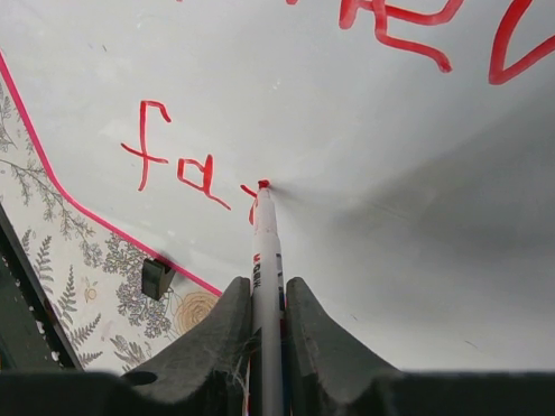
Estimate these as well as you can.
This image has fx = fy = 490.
Question: how much further back is pixel (363, 287) compared to pixel (316, 44)
Use cm. Answer in a sentence.
Answer: Depth-wise, pixel (363, 287) exceeds pixel (316, 44) by 6.6 cm.

Question: Tell me the distance between the white marker at (267, 255) and pixel (75, 295). Use cm. Answer in a sentence.
Answer: In the real scene, the white marker at (267, 255) and pixel (75, 295) are separated by 25.5 cm, point to point.

Question: Please report the distance between the lens and the white marker at (267, 255). Use cm. Answer in a sentence.
Answer: The white marker at (267, 255) is at a depth of 15.5 cm.

Question: If you stretched a string from pixel (334, 379) straight to pixel (156, 283), how long would it be in cm? Answer in a sentence.
Answer: The segment joining pixel (334, 379) and pixel (156, 283) has a length of 24.1 cm.

Question: Which one is farther, camera-wise: pixel (475, 109) or pixel (334, 379)? Answer in a sentence.
Answer: In this photo, of pixel (475, 109) and pixel (334, 379), the more distant one is pixel (475, 109).

